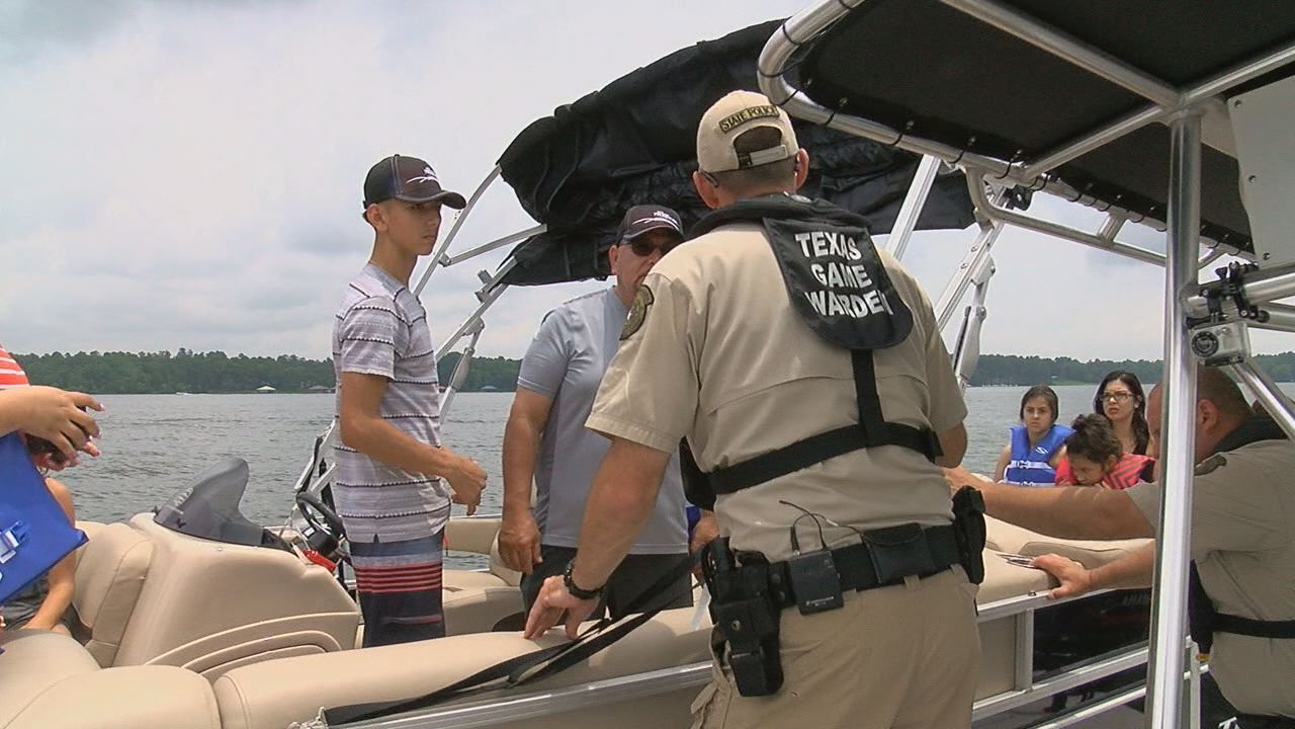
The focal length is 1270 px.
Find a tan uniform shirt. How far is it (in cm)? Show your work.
Location: (775, 392)
Edge pixels: (632, 312), (948, 496)
Span in the image = √((948 − 632)² + (496 − 312)²) = 366 px
Real span ≈ 62.9 cm
Depth = focal length × real span ÷ span in the image = 1270 × 62.9 ÷ 366 = 218.3 cm
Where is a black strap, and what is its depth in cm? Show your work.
Location: (526, 662)
Edge pixels: (329, 724), (699, 555)
Span in the image = √((699 − 329)² + (724 − 555)²) = 407 px
Real span ≈ 75.8 cm
Depth = focal length × real span ÷ span in the image = 1270 × 75.8 ÷ 407 = 236.5 cm
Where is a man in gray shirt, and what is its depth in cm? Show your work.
Location: (396, 415)
Edge pixels: (396, 155), (399, 641)
Span in the image = √((399 − 396)² + (641 − 155)²) = 486 px
Real span ≈ 107.7 cm
Depth = focal length × real span ÷ span in the image = 1270 × 107.7 ÷ 486 = 281.4 cm
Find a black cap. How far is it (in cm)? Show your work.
Location: (407, 183)
Edge pixels: (364, 178), (466, 201)
Span in the image = √((466 − 364)² + (201 − 178)²) = 105 px
Real span ≈ 24.1 cm
Depth = focal length × real span ÷ span in the image = 1270 × 24.1 ÷ 105 = 291.5 cm
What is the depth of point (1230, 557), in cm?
293.4
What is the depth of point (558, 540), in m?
3.135
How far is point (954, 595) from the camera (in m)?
2.192
